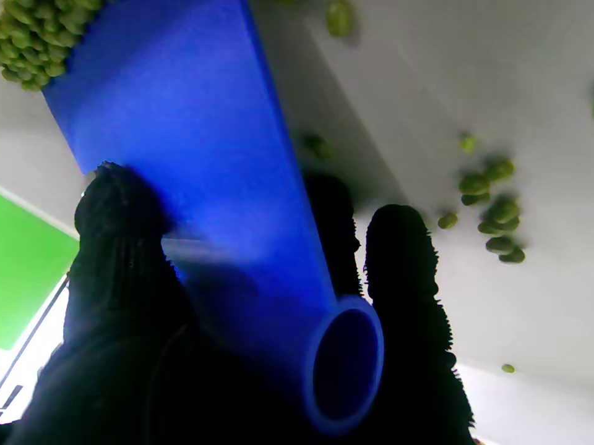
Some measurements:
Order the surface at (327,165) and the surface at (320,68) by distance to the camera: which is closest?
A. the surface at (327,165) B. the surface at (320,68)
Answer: B
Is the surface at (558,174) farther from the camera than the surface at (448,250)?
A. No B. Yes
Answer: A
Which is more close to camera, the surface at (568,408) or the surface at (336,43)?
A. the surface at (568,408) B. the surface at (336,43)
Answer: B
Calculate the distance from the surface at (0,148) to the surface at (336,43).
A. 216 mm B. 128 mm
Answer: B
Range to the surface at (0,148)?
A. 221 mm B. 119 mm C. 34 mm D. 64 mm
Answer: B
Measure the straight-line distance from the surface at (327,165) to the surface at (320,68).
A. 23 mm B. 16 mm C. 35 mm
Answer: C
